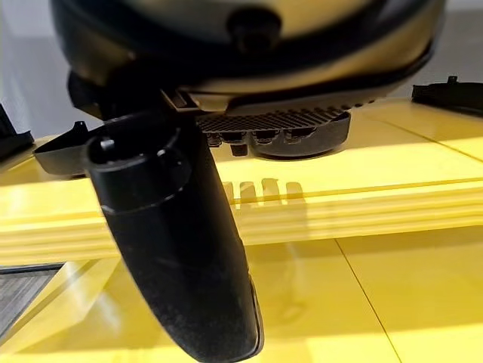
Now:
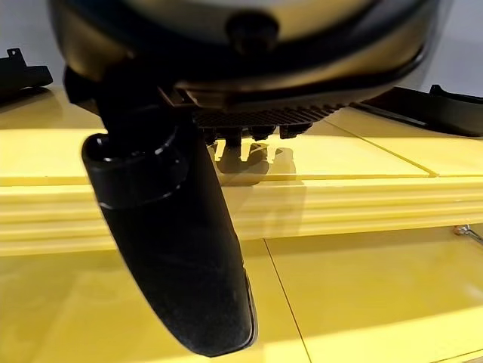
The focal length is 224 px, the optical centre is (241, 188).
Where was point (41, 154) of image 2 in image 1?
hidden
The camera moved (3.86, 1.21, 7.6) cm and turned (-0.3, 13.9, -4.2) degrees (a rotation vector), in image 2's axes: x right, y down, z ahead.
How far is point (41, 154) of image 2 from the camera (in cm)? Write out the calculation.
Match in image 1: hidden, so can't triangulate
Depth: about 13.7 cm
